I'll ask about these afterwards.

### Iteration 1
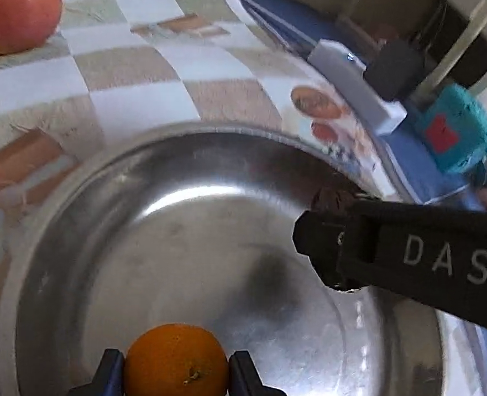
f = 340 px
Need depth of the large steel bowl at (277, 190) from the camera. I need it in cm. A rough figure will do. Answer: The depth is 21 centimeters.
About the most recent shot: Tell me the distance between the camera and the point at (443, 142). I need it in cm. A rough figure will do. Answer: I'd say 34 centimeters.
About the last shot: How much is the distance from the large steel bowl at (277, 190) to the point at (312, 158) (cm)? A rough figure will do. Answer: Best guess: 3 centimeters.

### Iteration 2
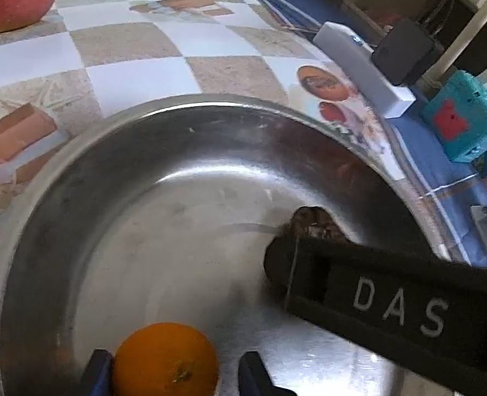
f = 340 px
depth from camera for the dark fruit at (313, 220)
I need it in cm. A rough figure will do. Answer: Looks like 17 centimeters.
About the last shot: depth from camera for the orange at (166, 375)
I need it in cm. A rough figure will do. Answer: 9 centimeters from the camera.
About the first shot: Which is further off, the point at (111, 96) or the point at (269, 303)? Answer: That's the point at (111, 96).
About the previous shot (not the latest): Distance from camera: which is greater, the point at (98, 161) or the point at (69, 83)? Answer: That's the point at (69, 83).
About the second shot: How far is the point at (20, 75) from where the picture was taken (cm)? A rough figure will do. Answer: About 17 centimeters.
